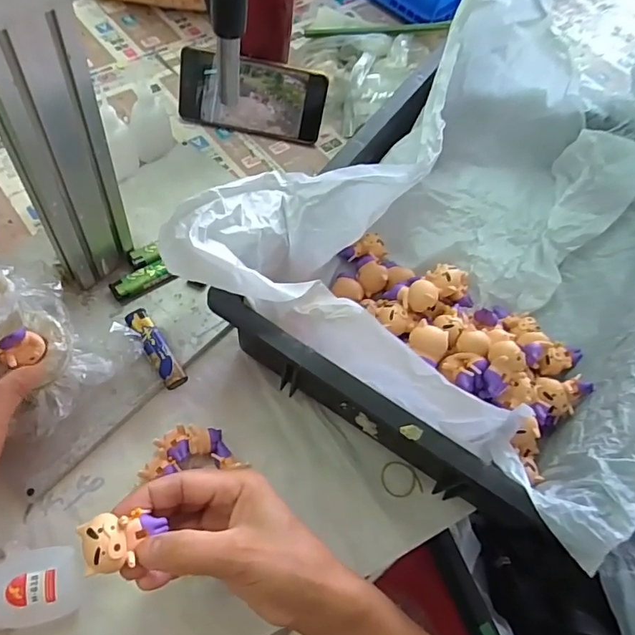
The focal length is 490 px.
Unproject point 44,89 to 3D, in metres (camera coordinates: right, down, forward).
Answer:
(-0.167, -0.138, 0.293)

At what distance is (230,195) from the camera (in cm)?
36.4

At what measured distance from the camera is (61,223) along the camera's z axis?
0.369 meters

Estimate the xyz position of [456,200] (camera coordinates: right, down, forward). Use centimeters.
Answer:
(14.3, -12.1, 53.6)

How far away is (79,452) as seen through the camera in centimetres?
36.9

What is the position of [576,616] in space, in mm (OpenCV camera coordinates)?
(264, 309, 517)

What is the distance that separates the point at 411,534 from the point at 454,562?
0.179 m

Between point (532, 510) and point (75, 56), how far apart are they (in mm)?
402

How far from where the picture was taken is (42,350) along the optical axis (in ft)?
1.161

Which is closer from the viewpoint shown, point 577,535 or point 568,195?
point 577,535

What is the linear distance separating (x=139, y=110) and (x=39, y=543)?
16.14 inches

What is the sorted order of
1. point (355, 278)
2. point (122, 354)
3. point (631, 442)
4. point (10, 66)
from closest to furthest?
1. point (10, 66)
2. point (631, 442)
3. point (122, 354)
4. point (355, 278)

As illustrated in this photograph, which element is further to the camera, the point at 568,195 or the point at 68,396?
the point at 568,195

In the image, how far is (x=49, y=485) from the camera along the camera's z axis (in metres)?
0.356

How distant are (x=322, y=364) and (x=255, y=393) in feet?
0.331

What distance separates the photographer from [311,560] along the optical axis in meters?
0.276

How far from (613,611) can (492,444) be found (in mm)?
305

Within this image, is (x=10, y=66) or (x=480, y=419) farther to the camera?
(x=480, y=419)

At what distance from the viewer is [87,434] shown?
0.376 metres

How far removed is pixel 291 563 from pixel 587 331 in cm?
37.8

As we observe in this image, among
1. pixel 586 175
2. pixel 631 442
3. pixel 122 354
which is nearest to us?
pixel 631 442

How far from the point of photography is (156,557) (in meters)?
0.258

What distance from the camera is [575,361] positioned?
1.560ft
